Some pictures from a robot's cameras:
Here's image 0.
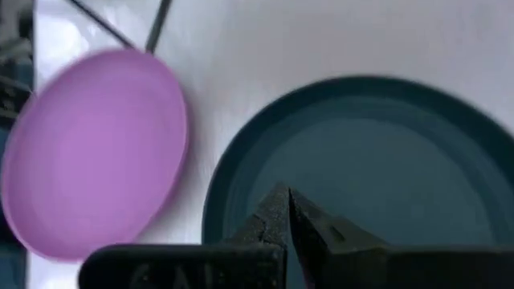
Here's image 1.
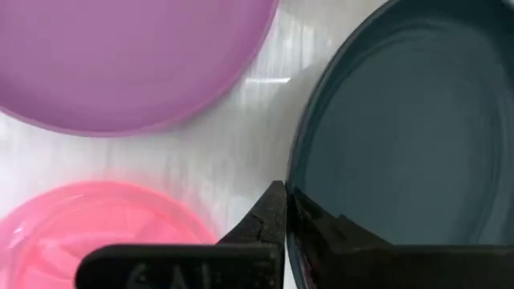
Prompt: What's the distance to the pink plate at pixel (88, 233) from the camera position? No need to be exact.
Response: Looks like 7 inches.

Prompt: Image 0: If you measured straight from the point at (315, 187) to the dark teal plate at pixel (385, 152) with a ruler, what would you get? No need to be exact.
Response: It comes to 2 inches.

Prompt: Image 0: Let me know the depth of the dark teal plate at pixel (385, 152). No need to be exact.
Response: Looks like 7 inches.

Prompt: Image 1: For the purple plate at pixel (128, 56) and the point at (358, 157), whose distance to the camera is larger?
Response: That would be the purple plate at pixel (128, 56).

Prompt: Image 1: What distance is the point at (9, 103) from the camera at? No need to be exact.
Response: 6 inches, roughly.

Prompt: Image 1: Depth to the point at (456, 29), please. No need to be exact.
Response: Somewhere near 5 inches.

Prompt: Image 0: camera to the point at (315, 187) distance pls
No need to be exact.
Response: The camera is 7 inches from the point at (315, 187).

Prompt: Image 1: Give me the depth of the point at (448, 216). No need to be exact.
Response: Around 6 inches.

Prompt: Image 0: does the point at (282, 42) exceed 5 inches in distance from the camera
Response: Yes

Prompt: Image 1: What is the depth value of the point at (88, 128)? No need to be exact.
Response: Estimated at 6 inches.

